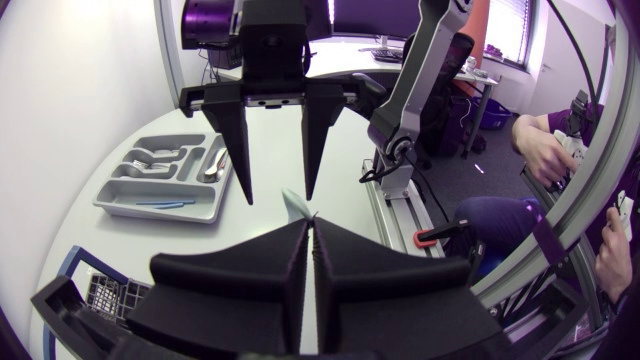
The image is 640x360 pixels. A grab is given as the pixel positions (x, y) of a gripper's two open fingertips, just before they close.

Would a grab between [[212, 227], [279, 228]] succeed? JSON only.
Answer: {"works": false, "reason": "misses"}

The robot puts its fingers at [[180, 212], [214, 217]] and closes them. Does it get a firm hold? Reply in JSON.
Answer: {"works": false, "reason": "misses"}

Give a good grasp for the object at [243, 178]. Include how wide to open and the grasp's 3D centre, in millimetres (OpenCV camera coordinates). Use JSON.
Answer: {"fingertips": [[232, 196], [268, 198]], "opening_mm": 32, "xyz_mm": [-51, 29, 184]}

